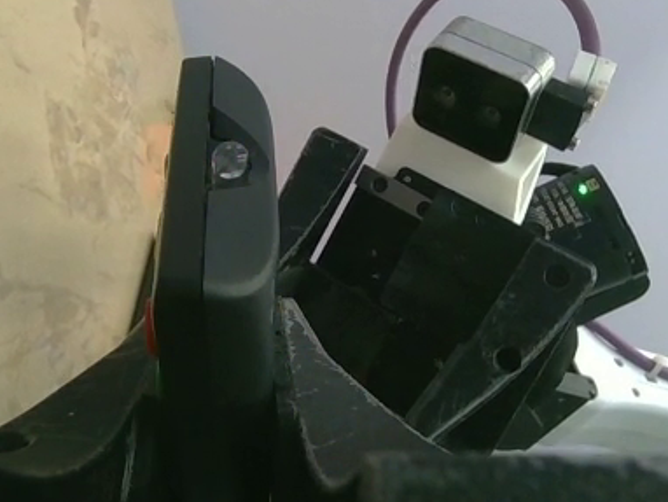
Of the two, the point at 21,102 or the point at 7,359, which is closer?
the point at 7,359

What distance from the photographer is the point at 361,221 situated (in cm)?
27.0

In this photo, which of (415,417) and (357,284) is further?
(357,284)

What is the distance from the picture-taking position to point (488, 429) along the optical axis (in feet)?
0.787

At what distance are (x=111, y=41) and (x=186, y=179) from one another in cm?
52.9

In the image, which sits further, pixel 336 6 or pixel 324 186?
pixel 336 6

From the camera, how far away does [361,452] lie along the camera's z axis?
0.241 ft

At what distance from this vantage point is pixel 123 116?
0.545 meters

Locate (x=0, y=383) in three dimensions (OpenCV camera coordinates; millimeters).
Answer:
(-158, 63, 315)

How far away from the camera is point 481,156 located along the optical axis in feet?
0.862

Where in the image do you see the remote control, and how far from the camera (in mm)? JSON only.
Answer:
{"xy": [224, 278], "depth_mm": 71}

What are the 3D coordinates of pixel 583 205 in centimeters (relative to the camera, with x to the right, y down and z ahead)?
(10.9, -2.0, 30.9)

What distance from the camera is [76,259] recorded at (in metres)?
0.415

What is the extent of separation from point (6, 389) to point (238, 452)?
277 mm

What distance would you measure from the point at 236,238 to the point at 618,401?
373mm

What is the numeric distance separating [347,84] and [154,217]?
1.127ft

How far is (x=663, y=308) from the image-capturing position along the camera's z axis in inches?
31.90

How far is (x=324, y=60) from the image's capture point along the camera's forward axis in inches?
32.31
